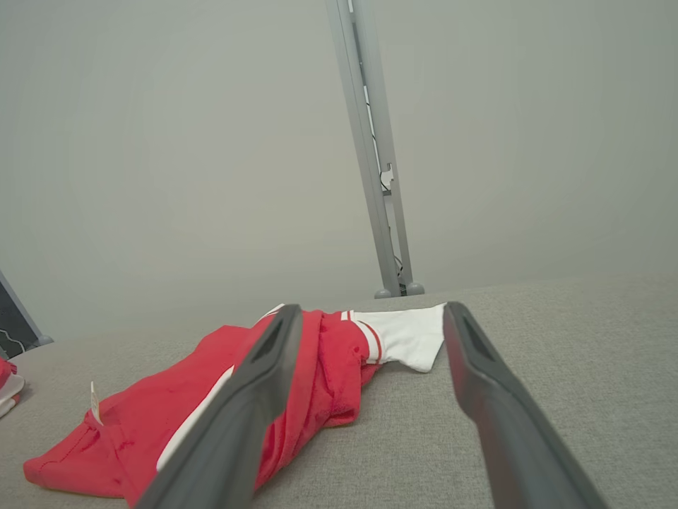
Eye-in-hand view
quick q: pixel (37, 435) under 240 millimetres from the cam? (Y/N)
N

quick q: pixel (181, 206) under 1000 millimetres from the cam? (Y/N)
Y

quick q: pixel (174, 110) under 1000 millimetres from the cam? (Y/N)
Y

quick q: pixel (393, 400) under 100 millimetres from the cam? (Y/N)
N

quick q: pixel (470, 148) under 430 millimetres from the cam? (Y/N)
N

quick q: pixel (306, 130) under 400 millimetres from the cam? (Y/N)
N

